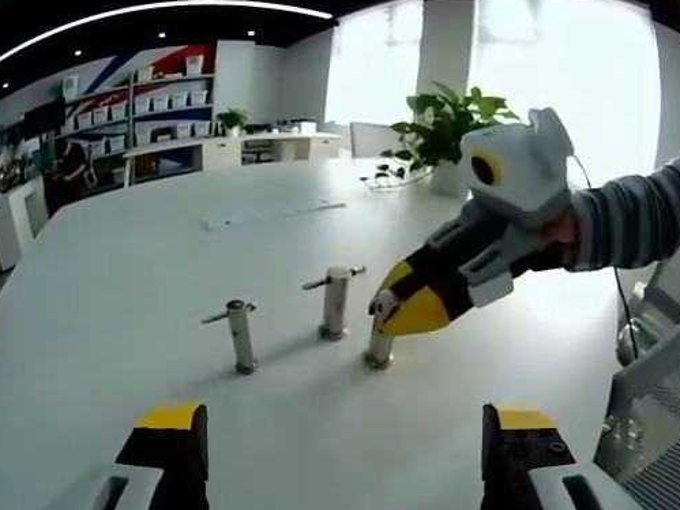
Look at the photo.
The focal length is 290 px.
camera to the point at [499, 428] distance pls
[1] 0.03 m
[2] 0.07 m
=> 2
Give the depth of the point at [470, 367] relative to the camera.
[1] 0.23 m
[2] 0.13 m
[3] 0.39 m
[4] 0.67 m
=> 1
Distance, the point at [470, 367] to the point at [338, 34]?
[1] 5.01 m
[2] 3.13 m
[3] 12.84 m
[4] 8.02 m
=> 1
What is the distance between the camera and the point at [344, 300]?
[1] 0.24 m
[2] 0.15 m
[3] 0.38 m
=> 1
